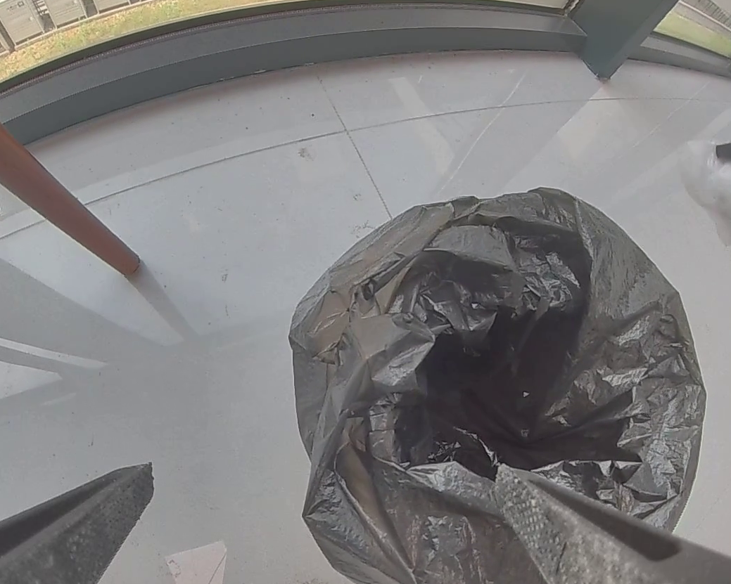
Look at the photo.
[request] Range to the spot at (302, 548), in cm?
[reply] ~31.6 centimetres.
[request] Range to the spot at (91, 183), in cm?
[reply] ~37.2 centimetres.
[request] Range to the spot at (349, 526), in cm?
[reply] ~11.8 centimetres.
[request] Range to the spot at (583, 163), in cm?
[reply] ~58.7 centimetres.
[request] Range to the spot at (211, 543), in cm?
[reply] ~29.6 centimetres.
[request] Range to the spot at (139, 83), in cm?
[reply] ~39.5 centimetres.
